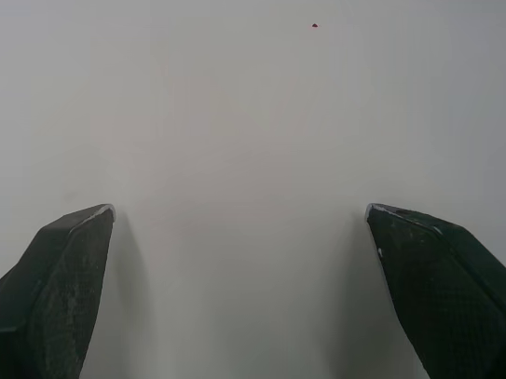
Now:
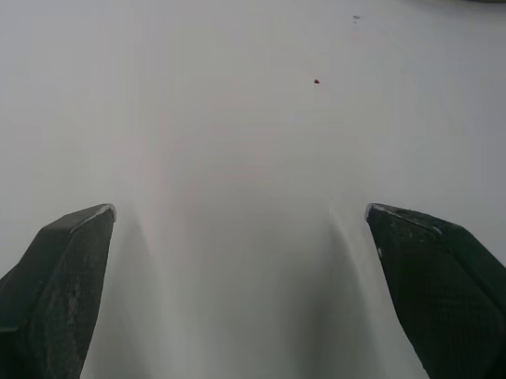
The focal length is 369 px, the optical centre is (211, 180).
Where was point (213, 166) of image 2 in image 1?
[212, 106]
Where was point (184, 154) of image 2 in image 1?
[183, 96]
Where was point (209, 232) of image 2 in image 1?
[206, 165]
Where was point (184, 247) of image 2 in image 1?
[181, 179]
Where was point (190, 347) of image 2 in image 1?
[186, 272]
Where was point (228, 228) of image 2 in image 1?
[226, 162]
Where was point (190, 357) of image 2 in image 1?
[186, 280]
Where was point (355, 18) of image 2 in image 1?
out of view
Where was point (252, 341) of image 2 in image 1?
[249, 266]
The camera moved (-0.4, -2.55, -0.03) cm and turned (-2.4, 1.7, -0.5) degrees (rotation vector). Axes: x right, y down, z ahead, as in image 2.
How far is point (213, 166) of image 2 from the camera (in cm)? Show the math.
Same point in image 1: (212, 106)
Lens distortion: small
Without the rotation = (212, 106) rotated by (2.4, -1.7, 0.5) degrees = (202, 90)
Disparity in y = 90 - 166 = -76 px
Pixels from centre = 90 - 180 = -90 px
Depth = (focal length · move down - pixels from centre · move ahead) / disparity = (369 · (-2.55) - (-90) · (-0.03)) / (-76) = (-940.95 - 2.7) / (-76) = -943.65 / (-76) = 12.4 cm
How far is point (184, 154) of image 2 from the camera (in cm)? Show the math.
Same point in image 1: (183, 96)
Lens distortion: small
Without the rotation = (183, 96) rotated by (2.4, -1.7, 0.5) degrees = (172, 79)
Disparity in y = 79 - 154 = -75 px
Pixels from centre = 79 - 180 = -101 px
Depth = (focal length · move down - pixels from centre · move ahead) / disparity = (369 · (-2.55) - (-101) · (-0.03)) / (-75) = (-940.95 - 3.03) / (-75) = -943.98 / (-75) = 12.6 cm
